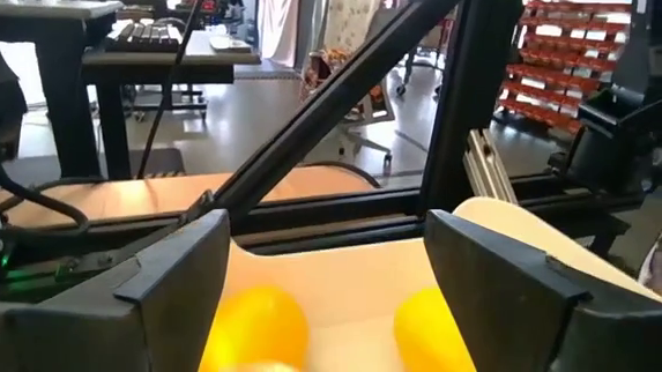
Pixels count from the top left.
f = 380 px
[INFO] claw alignment to the yellow fruit @ (432, 348): 2 inches right, then 3 inches down
